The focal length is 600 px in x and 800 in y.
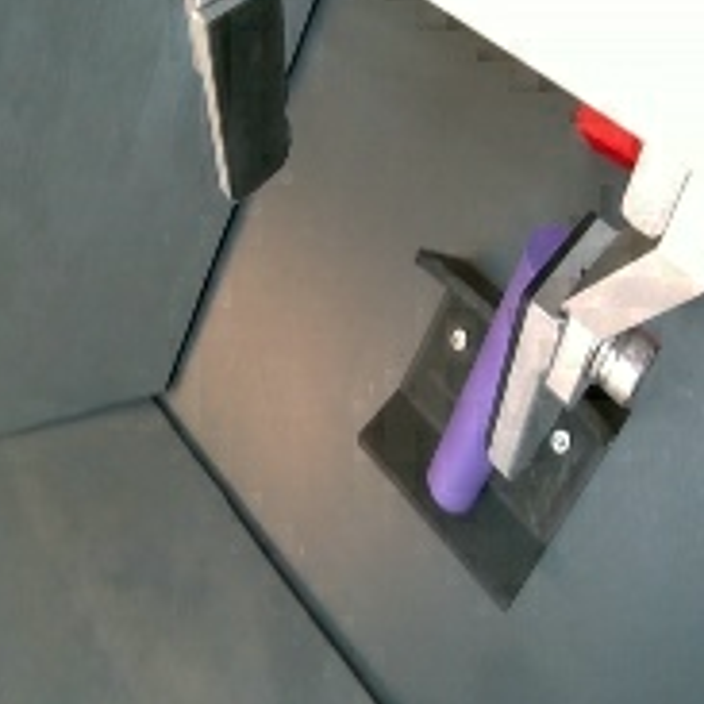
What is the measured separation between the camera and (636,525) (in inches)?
13.34

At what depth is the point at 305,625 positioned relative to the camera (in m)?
0.44

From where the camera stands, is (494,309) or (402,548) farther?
(402,548)

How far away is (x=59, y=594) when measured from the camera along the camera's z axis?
0.45m

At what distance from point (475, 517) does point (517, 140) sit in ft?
0.56

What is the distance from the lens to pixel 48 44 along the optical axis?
1.345 feet

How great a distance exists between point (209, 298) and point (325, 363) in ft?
0.38

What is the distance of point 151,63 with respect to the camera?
421 mm

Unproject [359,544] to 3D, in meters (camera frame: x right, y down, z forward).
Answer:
(0.006, 0.104, 0.428)

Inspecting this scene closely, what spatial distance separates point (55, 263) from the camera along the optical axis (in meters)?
0.46

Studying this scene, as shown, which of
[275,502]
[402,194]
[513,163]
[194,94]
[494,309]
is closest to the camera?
[494,309]

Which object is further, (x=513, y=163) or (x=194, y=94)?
(x=194, y=94)

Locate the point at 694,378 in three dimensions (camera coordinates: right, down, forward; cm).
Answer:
(18.4, 1.1, 32.4)

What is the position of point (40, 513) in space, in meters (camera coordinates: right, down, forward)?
(-0.252, 0.098, 0.474)

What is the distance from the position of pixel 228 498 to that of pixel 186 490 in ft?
0.11

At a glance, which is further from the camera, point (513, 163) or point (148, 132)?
point (148, 132)

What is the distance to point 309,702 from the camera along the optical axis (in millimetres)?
415

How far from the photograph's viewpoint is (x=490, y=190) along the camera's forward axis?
14.74 inches

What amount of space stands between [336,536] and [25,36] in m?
0.34

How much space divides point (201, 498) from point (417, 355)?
20.6cm

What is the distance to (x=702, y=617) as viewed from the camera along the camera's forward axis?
324 millimetres

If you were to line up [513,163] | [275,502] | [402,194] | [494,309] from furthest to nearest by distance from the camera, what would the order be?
[275,502] > [402,194] > [513,163] > [494,309]

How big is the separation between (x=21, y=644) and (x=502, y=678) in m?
0.35
